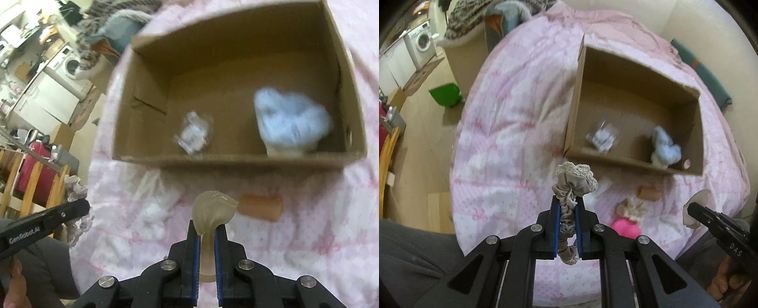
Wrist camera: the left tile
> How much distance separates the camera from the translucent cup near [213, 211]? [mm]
approximately 115 mm
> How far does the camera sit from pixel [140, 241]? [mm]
approximately 266 mm
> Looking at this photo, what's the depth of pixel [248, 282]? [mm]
approximately 61 mm
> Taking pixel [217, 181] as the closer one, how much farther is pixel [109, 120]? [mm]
approximately 200 mm
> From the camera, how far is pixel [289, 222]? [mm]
approximately 183 mm
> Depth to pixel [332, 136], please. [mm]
approximately 196 mm
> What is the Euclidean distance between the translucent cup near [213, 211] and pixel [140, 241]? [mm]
approximately 196 mm
